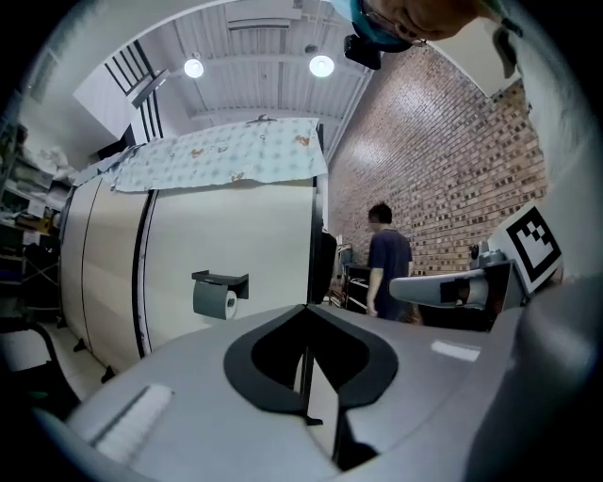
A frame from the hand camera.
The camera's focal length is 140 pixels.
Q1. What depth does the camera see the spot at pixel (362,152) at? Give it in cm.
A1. 313.9 cm

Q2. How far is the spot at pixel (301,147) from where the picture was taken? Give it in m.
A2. 0.560 m

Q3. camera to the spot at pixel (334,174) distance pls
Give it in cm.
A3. 510.7 cm

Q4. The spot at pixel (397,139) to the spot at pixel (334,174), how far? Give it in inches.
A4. 130.8 in

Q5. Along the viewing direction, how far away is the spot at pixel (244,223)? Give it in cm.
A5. 53.3 cm

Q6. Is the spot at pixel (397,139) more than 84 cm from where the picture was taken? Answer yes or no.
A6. yes

